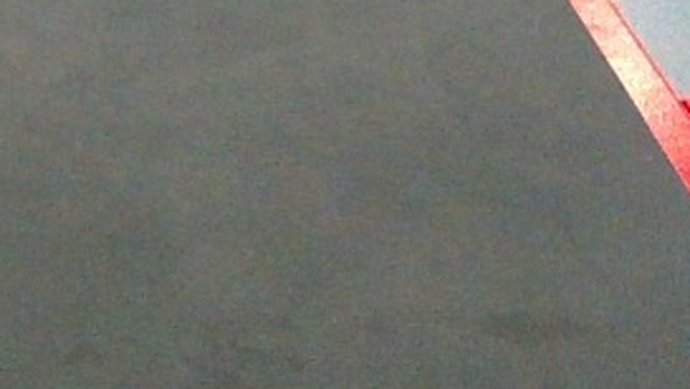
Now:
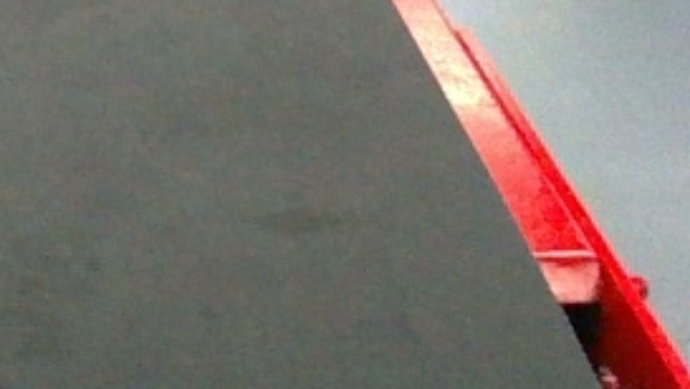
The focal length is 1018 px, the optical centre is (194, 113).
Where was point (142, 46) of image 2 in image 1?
[329, 97]
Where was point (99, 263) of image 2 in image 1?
[301, 361]
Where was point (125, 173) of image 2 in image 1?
[322, 249]
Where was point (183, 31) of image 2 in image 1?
[372, 81]
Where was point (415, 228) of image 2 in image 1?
[663, 345]
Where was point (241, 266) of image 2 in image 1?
[464, 378]
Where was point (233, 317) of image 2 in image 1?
out of view
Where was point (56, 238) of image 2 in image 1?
[252, 326]
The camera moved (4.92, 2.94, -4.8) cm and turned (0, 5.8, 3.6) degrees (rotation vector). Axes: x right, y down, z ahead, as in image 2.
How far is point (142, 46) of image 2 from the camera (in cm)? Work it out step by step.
Match in image 1: (329, 97)
Lens distortion: small
Corrected for the turn = (329, 97) rotated by (0, -5.8, -3.6) degrees = (224, 92)
Parallax in x = 224 − 142 = 82 px
Pixels from centre = 224 − 194 = 30 px
Depth = (focal length × move right − pixels from centre × move ahead) ÷ parallax = (1018 × 4.92 − 30 × (-4.8)) ÷ 82 = (5008.56 − (-144)) ÷ 82 = 5152.56 ÷ 82 = 62.8 cm
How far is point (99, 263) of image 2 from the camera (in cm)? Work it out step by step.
Match in image 1: (301, 361)
Lens distortion: small
Corrected for the turn = (301, 361) rotated by (0, -5.8, -3.6) degrees = (213, 356)
Parallax in x = 213 − 99 = 114 px
Pixels from centre = 213 − 194 = 19 px
Depth = (focal length × move right − pixels from centre × move ahead) ÷ parallax = (1018 × 4.92 − 19 × (-4.8)) ÷ 114 = (5008.56 − (-91.2)) ÷ 114 = 5099.76 ÷ 114 = 44.7 cm
